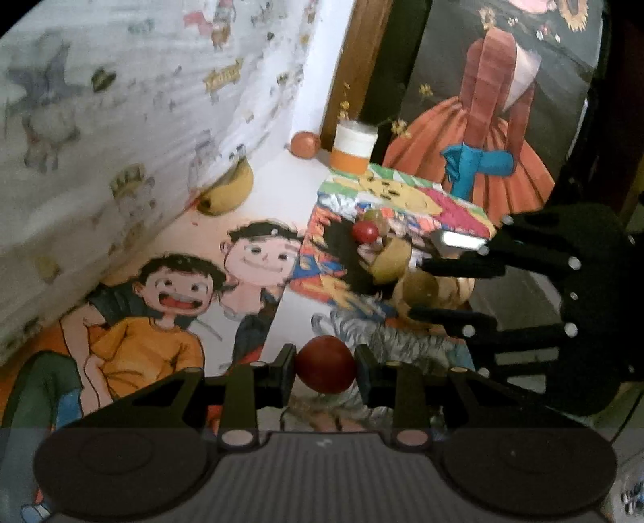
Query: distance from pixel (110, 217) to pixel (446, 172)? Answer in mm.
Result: 903mm
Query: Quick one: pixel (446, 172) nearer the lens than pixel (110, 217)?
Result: no
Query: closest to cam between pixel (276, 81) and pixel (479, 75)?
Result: pixel (276, 81)
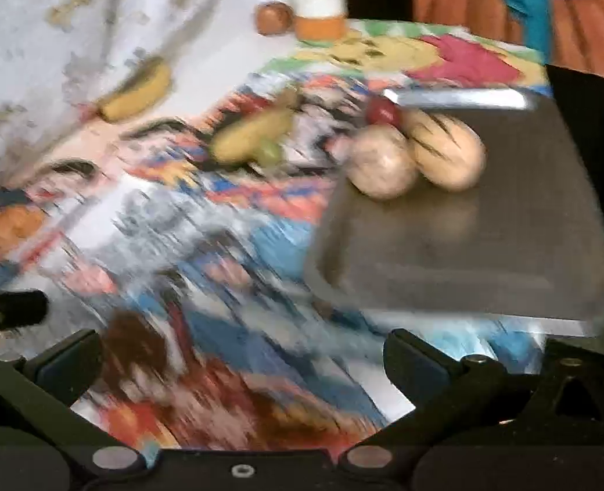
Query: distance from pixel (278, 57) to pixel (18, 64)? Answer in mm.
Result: 369mm
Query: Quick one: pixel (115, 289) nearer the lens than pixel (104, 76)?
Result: yes
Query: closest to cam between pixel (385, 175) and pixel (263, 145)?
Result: pixel (385, 175)
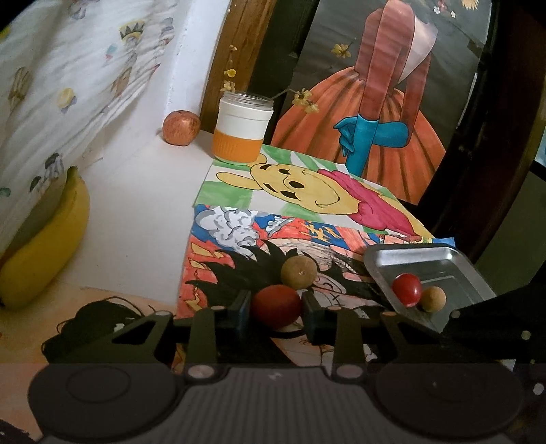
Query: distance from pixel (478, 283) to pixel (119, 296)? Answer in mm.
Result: 404mm
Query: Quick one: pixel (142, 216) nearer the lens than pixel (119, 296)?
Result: no
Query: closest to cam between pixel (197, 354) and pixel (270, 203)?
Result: pixel (197, 354)
